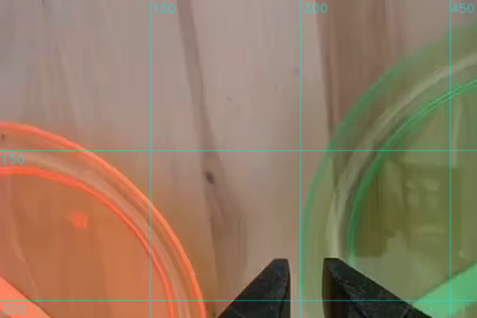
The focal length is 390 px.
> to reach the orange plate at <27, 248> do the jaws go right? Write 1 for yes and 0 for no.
0
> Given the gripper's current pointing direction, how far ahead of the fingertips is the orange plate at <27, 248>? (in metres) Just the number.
0.047
